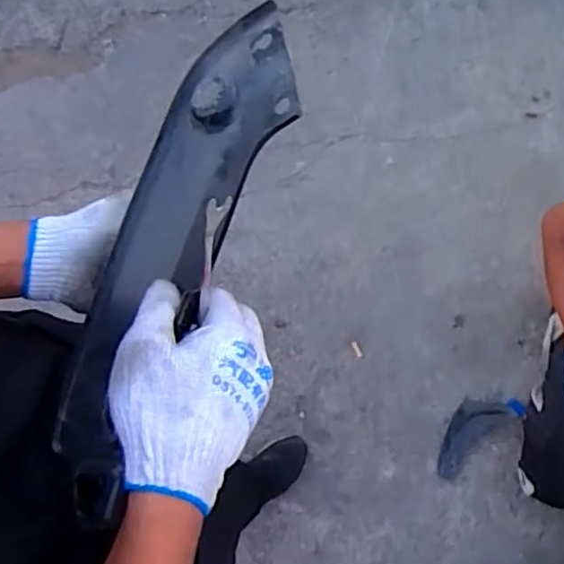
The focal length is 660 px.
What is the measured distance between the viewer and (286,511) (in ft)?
5.552

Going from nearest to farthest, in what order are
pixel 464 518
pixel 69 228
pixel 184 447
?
pixel 184 447
pixel 69 228
pixel 464 518

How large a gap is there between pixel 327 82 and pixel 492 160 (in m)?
0.520

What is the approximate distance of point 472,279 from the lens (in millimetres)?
1769

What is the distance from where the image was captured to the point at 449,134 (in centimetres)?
186.9

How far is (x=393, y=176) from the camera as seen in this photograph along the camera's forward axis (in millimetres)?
1851

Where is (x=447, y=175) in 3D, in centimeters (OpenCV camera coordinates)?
(46.6, -29.9, 184.0)

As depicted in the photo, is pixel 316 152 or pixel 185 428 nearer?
pixel 185 428

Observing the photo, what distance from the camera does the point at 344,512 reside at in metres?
1.674

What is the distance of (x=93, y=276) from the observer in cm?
54.5

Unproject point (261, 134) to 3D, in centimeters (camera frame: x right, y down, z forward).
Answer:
(-1.4, -10.1, 45.1)

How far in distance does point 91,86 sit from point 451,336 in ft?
4.167

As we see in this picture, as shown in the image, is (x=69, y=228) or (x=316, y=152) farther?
(x=316, y=152)

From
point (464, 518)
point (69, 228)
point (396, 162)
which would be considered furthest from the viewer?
point (396, 162)

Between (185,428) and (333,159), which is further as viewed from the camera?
(333,159)

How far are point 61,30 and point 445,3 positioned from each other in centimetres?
114.9

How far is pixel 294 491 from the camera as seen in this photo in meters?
1.701

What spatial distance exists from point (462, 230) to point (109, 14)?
124.6 cm

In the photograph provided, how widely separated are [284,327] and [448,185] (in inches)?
23.96

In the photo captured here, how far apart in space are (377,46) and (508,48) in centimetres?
38.6

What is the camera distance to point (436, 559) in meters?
1.644

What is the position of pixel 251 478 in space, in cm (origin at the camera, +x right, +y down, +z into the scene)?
(-7.7, 49.7, 165.3)

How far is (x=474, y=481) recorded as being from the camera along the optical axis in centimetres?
167.1
